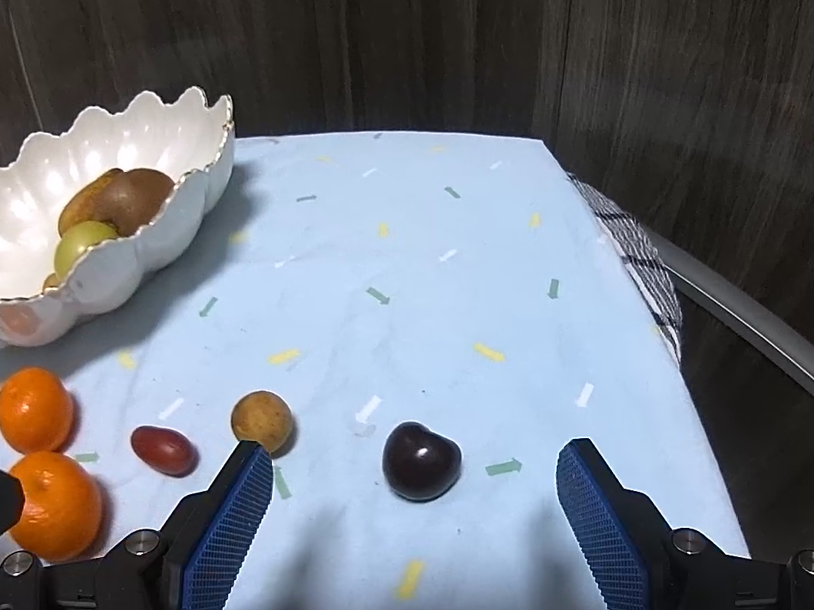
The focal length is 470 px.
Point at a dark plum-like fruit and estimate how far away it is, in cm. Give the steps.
Location: (421, 463)
Endpoints: (384, 446), (454, 483)
Apparent span = √((454 − 384)² + (483 − 446)²) = 79 px
Physical span ≈ 2.9 cm
Depth = focal length × physical span / apparent span = 470 × 2.9 / 79 = 17.3 cm
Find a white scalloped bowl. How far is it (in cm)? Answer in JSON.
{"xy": [11, 218], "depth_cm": 29.7}
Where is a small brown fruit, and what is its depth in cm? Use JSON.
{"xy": [263, 419], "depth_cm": 17.5}
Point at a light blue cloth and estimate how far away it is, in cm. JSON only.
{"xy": [514, 305], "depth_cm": 24.2}
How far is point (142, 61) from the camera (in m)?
0.452
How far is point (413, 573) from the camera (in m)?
0.150
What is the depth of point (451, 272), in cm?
26.3
